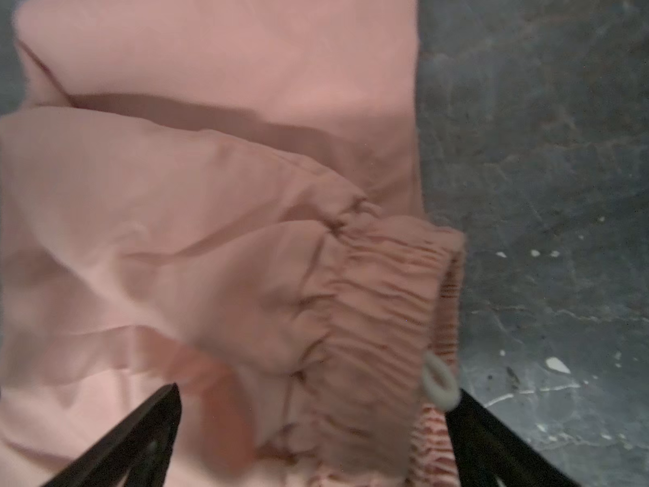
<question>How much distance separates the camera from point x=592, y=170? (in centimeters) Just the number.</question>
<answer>12.3</answer>
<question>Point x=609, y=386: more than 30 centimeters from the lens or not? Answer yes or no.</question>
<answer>no</answer>
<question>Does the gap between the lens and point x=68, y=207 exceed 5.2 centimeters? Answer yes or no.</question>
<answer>yes</answer>
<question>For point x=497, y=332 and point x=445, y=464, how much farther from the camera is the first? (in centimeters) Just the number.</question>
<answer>2.6</answer>
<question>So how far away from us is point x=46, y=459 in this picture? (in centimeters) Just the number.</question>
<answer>14.9</answer>
